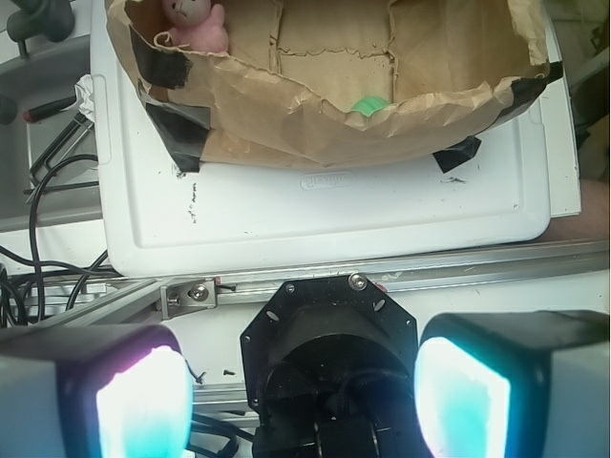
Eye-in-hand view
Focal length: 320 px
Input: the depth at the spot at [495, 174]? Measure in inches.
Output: 10.8 in.
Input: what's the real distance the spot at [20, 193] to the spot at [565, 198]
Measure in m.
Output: 0.533 m.
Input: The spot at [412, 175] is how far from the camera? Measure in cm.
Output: 27.8 cm.
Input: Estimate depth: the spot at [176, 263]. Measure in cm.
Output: 28.3 cm.
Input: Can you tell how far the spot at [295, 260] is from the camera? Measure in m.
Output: 0.279 m.
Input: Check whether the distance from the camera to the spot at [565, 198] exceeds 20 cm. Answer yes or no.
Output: Yes.
